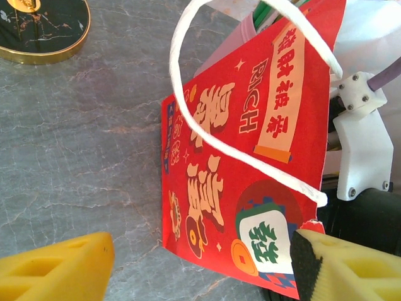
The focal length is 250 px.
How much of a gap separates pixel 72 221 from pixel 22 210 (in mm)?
53

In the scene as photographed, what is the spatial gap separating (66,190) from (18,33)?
0.652 ft

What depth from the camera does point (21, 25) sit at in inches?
11.79

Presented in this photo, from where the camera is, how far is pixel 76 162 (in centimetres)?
30.8

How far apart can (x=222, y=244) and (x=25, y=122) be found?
269 mm

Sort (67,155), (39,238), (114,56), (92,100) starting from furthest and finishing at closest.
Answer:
(114,56), (92,100), (67,155), (39,238)

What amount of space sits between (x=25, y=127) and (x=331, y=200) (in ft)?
1.07

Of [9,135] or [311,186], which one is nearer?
[311,186]

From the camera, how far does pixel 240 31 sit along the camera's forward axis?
1.012ft

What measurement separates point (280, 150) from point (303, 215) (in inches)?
1.53

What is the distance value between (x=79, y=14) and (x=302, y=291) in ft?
1.32

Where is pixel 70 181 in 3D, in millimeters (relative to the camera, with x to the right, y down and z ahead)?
(-159, 39, 299)

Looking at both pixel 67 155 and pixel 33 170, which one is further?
pixel 67 155

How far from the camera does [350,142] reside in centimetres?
16.0

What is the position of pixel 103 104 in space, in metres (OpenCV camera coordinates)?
(-0.136, -0.066, 0.346)

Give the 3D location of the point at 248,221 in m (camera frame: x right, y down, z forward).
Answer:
(0.031, 0.047, 0.164)

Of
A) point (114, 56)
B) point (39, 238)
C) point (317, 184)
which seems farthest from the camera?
point (114, 56)

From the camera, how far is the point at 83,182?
12.05 inches

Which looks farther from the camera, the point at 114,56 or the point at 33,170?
the point at 114,56

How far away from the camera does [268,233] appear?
0.15 meters

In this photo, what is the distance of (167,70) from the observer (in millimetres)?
418

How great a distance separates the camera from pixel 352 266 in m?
0.07

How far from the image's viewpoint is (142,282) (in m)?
0.31
